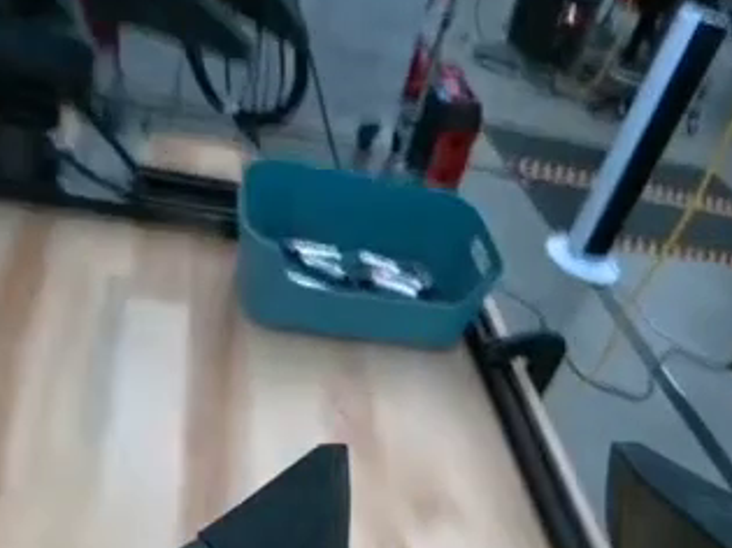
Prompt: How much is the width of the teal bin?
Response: about 20.1cm

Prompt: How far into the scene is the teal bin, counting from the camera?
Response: about 64.7cm

